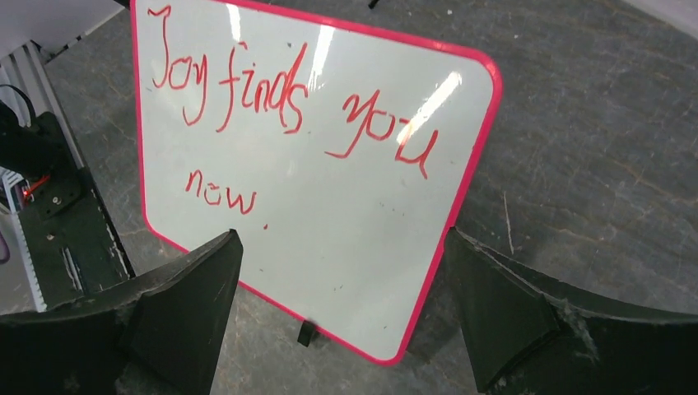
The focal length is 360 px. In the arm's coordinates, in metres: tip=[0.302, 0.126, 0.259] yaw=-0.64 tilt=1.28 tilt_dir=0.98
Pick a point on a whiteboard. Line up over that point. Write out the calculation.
Whiteboard: pixel (316, 117)
Where the gripper would land: (382, 291)
Offset right in the image ≈ -0.040 m
Offset up in the image ≈ 0.126 m
Image right, in the arm's axes = (cos(yaw), sin(yaw)) = (cos(-0.64), sin(-0.64)) = (0.802, -0.597)
Image up, in the arm's axes = (-sin(yaw), cos(yaw)) = (0.597, 0.802)
Move = offset right × image right + offset up × image up = -0.040 × (0.802, -0.597) + 0.126 × (0.597, 0.802) = (0.043, 0.125) m
New position = tip + move = (0.302, 0.126) + (0.043, 0.125) = (0.345, 0.251) m
Distance to move = √(0.043² + 0.125²) = 0.132 m
Lined up before moving (within 0.02 m)? 0.132 ≥ 0.02, so no
